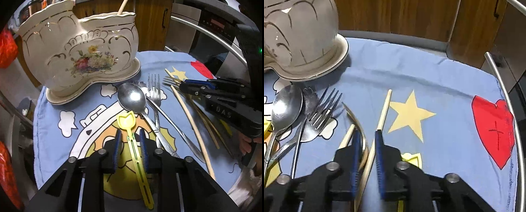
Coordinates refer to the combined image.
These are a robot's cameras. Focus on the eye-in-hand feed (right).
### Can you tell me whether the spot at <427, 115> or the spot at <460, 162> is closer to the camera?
The spot at <460, 162>.

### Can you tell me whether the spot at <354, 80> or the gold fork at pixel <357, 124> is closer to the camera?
The gold fork at pixel <357, 124>.

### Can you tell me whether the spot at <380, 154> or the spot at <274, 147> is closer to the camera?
The spot at <380, 154>.

